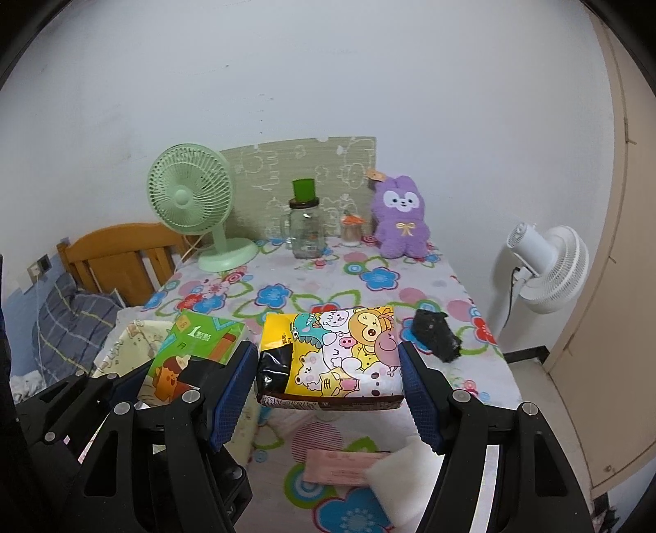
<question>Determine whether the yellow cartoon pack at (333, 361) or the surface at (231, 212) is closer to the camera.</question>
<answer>the yellow cartoon pack at (333, 361)</answer>
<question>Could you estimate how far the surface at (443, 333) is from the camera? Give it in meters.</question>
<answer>0.328 meters</answer>
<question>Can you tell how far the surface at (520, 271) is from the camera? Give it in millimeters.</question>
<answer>586 millimeters</answer>
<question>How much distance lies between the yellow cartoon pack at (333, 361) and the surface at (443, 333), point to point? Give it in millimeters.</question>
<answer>276 millimeters</answer>
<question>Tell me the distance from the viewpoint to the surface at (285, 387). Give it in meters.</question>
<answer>0.108 meters</answer>
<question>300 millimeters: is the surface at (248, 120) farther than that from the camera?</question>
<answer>yes</answer>
